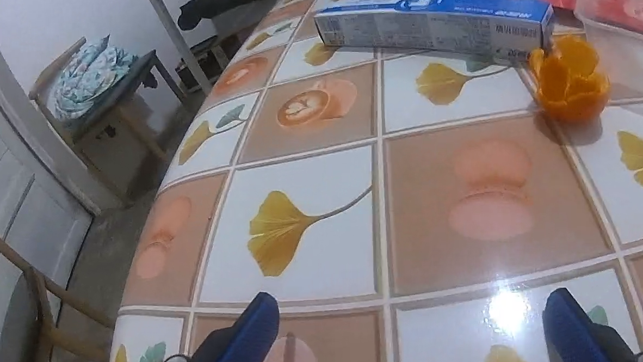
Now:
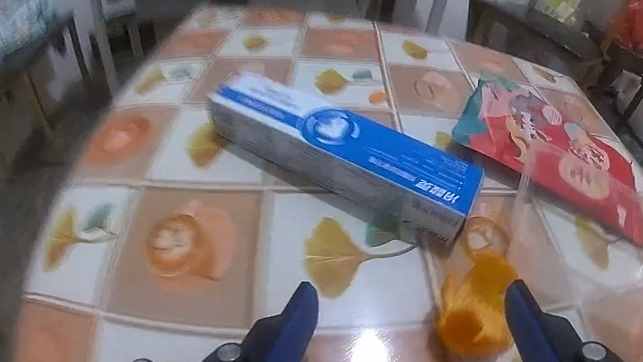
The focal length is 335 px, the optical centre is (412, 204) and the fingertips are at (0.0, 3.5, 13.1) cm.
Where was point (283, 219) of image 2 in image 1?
[395, 72]
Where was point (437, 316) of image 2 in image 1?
[539, 105]
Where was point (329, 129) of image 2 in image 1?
[418, 3]
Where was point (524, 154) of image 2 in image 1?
[587, 2]
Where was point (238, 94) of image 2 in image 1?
[338, 7]
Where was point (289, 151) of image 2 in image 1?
[390, 28]
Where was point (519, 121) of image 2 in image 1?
out of view
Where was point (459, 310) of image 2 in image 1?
[547, 62]
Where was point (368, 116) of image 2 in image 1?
out of view
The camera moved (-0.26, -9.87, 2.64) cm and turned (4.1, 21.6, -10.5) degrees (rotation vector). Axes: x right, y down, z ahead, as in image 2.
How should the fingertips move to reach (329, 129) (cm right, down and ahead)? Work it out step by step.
Match in image 1: (418, 3)
Lens distortion: too large to triangulate
Estimated depth: about 20.4 cm
Right of the camera: about -5.2 cm
Down from the camera: about -4.7 cm
From the fingertips = (right, down, depth) - fingertips = (-5.2, -4.7, 20.4) - (0.0, 3.5, 13.1) = (-5.2, -8.2, 7.3) cm
Between the fingers? no
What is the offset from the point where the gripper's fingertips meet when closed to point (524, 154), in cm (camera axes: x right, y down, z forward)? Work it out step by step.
Match in image 1: (587, 2)
Lens distortion: too large to triangulate
Estimated depth: about 26.2 cm
Right of the camera: about 9.1 cm
Down from the camera: about -4.0 cm
From the fingertips = (right, down, depth) - fingertips = (9.1, -4.0, 26.2) - (0.0, 3.5, 13.1) = (9.1, -7.5, 13.1) cm
Between the fingers? no
